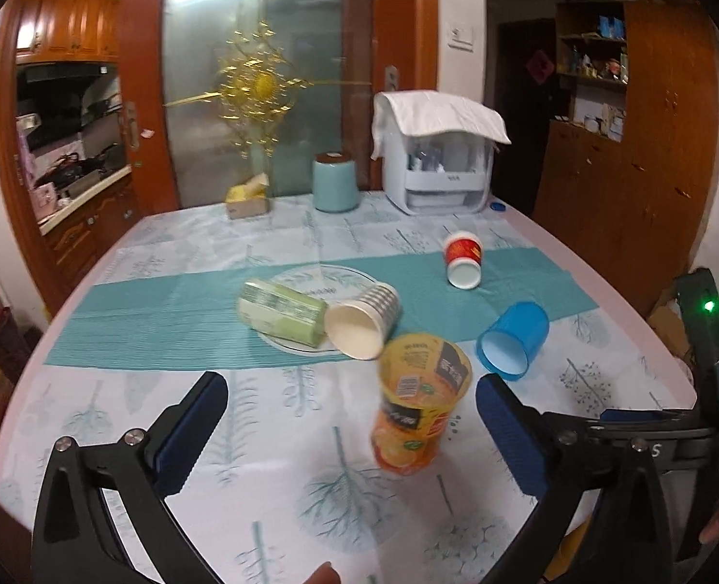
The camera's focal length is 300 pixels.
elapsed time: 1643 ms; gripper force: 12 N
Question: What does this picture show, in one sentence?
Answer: It shows a gripper's view of a home dining table with paper and plastic cups, a green packet and a few household containers on a patterned tablecloth.

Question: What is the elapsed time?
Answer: 1643 ms

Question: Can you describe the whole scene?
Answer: A table with a white, tree-patterned cloth and a teal runner holds several cups, a green packet, a teal canister and a white rack draped with a cloth. Behind it are a frosted glass door with a gold decoration, a kitchen on the left and wooden cabinets on the right. Black gripper parts reach in from the bottom of the view.

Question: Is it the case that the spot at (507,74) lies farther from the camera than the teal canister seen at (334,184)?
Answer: Yes

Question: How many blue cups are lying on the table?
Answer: There is one blue cup lying on the table.

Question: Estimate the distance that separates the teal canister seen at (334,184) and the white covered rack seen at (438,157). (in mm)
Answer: 261 mm

